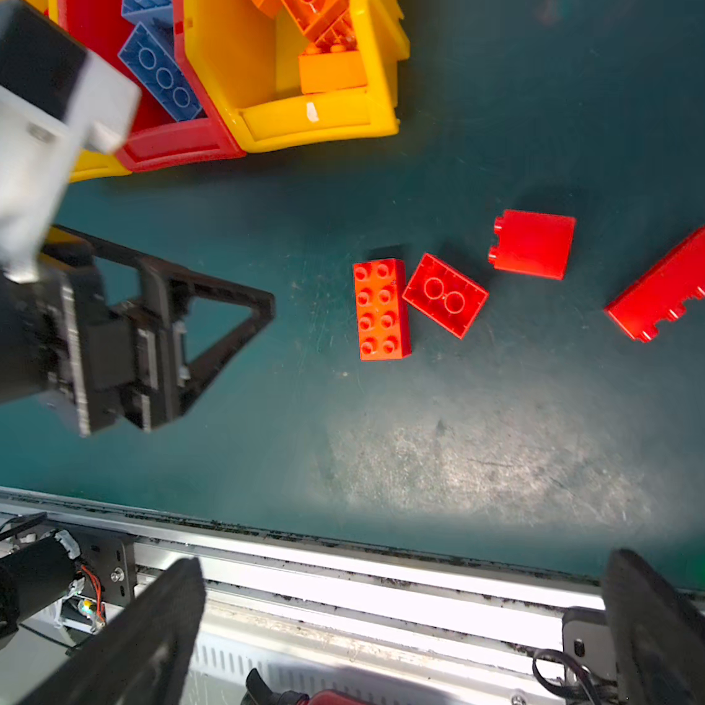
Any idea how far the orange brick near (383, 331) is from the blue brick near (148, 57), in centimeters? Around 26.6 cm
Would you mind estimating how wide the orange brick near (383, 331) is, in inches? Around 1.3 in
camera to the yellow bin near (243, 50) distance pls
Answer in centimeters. Around 28.7 cm
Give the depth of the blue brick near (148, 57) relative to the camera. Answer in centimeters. Around 31.5 cm
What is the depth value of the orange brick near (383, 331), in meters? Around 0.285 m
